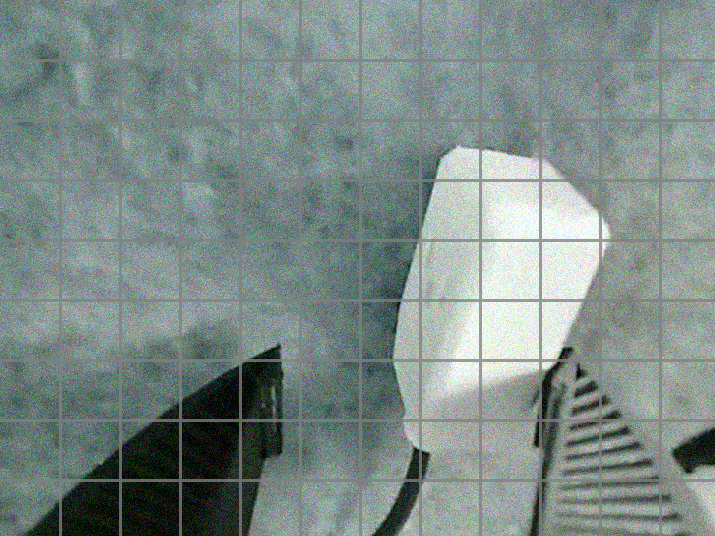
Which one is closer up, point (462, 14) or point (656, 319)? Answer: point (462, 14)
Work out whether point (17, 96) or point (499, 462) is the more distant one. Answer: point (499, 462)
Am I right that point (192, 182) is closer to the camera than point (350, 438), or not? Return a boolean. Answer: True
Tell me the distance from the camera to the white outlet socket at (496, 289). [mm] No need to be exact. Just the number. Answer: 104
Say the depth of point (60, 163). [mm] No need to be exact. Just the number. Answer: 112
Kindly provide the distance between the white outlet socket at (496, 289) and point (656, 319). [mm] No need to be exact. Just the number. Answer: 59
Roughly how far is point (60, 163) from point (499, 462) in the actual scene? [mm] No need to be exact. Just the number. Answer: 115
